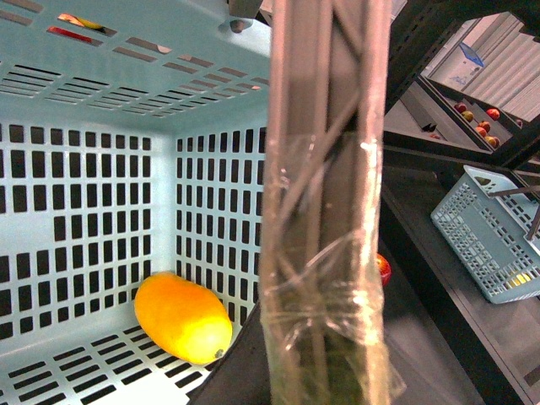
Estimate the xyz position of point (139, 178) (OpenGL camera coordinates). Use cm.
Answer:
(-12.8, 2.8, -33.1)

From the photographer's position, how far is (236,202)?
29.8 cm

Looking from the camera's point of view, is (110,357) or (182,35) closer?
(182,35)

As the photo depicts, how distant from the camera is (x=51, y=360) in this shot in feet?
0.92

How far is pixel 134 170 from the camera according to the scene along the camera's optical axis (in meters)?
0.33

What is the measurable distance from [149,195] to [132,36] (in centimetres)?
21.1

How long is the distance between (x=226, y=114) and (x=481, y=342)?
28.94 inches

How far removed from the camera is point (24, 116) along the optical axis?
0.815ft

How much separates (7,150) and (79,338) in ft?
0.57

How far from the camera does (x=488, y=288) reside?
87.5 centimetres

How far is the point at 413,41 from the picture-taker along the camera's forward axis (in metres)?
0.84

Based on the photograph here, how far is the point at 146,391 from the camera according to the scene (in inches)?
10.21

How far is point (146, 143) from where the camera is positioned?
0.33 m

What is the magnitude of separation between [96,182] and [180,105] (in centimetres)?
11.2

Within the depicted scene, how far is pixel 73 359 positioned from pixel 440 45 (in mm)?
990

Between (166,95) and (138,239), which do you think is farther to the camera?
(138,239)

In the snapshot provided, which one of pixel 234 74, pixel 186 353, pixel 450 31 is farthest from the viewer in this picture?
pixel 450 31

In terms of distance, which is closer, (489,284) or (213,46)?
(213,46)

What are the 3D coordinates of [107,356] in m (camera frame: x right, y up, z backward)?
(-0.140, -0.129, -0.289)

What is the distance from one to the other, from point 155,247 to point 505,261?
2.934ft

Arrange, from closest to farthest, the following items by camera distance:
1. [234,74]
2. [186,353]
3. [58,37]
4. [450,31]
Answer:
[58,37]
[234,74]
[186,353]
[450,31]

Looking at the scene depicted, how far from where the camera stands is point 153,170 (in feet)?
1.11

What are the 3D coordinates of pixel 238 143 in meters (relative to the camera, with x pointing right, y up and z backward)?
(-0.027, 0.054, -0.290)
